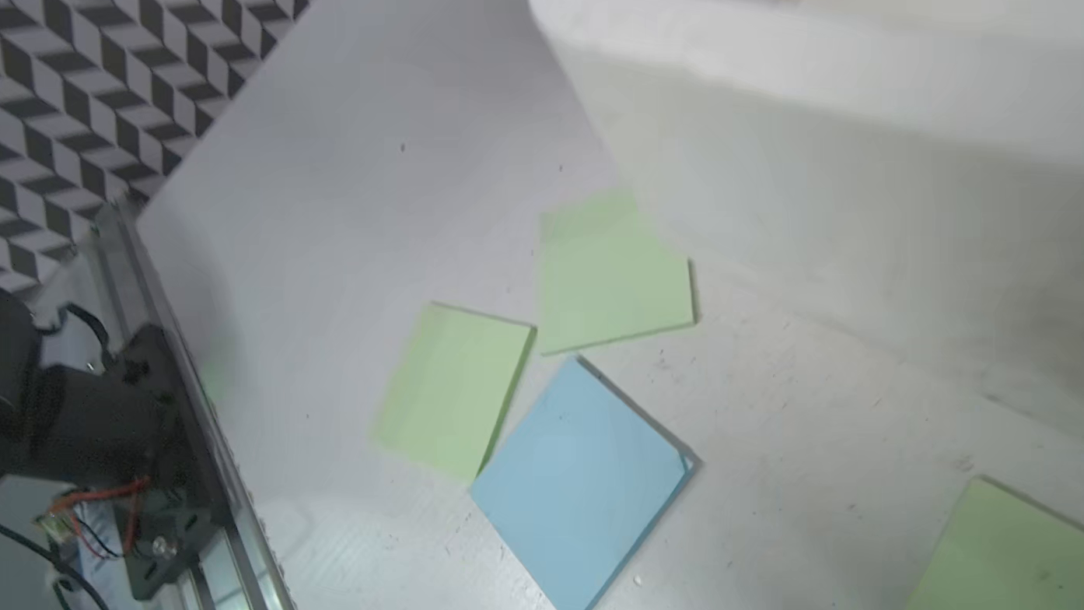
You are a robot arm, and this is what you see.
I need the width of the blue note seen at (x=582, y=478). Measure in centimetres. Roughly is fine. About 7 cm.
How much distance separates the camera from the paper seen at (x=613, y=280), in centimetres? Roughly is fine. About 25 cm.
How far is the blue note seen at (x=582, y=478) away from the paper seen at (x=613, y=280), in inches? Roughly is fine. About 3 in.
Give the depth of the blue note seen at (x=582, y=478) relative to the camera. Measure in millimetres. About 224 mm.
